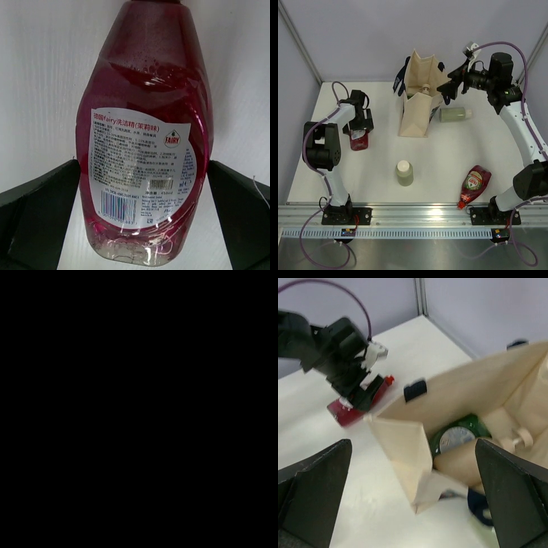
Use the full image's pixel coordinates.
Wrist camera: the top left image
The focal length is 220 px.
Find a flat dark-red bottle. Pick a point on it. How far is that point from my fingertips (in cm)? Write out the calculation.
Where the fingertips would meet: at (144, 165), depth ~ 14.9 cm
Flat dark-red bottle: at (144, 152), depth ~ 12.6 cm
Forward = object depth - fingertip depth = 12.6 - 14.9 = -2.3 cm
Right of the fingertips ~ 0.0 cm
Down from the fingertips ~ -1.0 cm
Distance = sqrt(forward**2 + right**2 + down**2) = sqrt((-2.3)**2 + 0.0**2 + (-1.0)**2) = 2.5 cm
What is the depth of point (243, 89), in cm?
15.2
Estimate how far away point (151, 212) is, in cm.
14.5
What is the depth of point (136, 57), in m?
0.106
